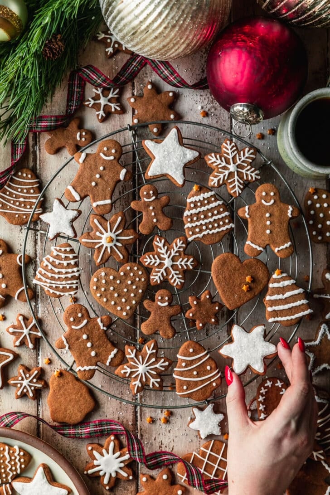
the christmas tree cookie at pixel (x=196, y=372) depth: 29.0 in
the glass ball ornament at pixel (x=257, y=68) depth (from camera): 26.3 in
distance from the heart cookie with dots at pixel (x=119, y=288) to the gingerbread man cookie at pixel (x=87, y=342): 2.6 in
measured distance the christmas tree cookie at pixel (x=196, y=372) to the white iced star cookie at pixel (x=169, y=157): 8.9 in
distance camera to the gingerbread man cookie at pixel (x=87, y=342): 29.1 in
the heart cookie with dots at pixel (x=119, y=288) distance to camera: 28.9 in
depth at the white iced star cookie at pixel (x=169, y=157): 28.9 in
